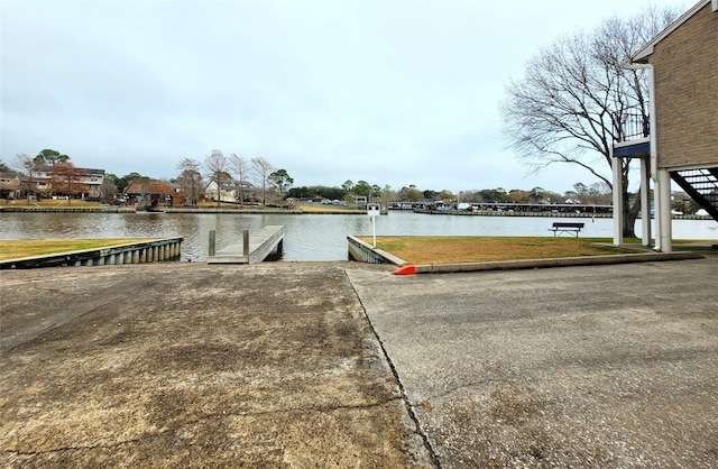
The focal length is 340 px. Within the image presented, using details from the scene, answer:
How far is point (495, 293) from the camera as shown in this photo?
534 cm

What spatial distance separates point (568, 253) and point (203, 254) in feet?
47.8

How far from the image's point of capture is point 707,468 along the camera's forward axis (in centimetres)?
170

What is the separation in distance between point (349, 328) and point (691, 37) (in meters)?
11.2

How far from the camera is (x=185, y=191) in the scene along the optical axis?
72062 mm

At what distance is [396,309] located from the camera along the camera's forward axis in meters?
4.57

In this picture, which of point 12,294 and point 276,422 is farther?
point 12,294

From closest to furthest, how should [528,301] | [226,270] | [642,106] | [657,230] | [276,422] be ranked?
[276,422] < [528,301] < [226,270] < [657,230] < [642,106]

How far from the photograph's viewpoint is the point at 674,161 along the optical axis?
886cm

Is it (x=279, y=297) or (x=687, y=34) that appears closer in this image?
(x=279, y=297)

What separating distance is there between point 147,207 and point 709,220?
100136 millimetres

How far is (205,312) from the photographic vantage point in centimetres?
438

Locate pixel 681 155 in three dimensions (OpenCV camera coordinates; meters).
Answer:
(8.22, -2.02, 8.68)

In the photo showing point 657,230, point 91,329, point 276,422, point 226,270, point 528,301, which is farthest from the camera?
point 657,230

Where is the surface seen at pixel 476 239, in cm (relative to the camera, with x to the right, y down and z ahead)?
(507, 22, 1473)

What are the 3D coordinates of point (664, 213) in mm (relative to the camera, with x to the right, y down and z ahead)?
(8279, -562, 9219)

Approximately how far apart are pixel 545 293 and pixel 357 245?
31.9 feet

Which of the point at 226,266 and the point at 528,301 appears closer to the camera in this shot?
the point at 528,301

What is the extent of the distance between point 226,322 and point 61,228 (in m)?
30.9

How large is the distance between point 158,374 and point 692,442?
11.5 ft

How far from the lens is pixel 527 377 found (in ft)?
8.62

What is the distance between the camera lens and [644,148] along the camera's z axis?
10062 millimetres

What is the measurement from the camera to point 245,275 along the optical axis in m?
6.97
